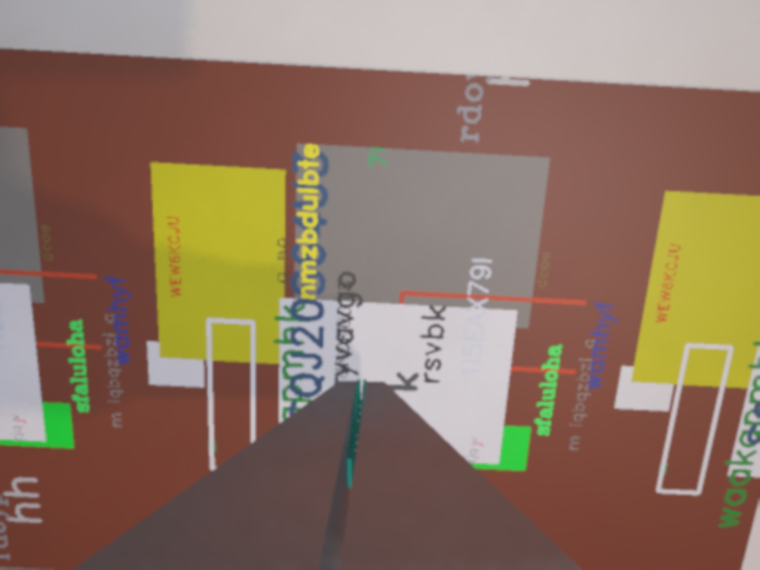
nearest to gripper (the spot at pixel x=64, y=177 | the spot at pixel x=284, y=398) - the spot at pixel x=284, y=398
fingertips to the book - 0.3 inches to the right, 1.2 inches up, 0.5 inches forward
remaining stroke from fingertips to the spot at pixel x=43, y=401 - 0.4 inches
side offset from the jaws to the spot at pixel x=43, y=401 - 3.5 inches to the left
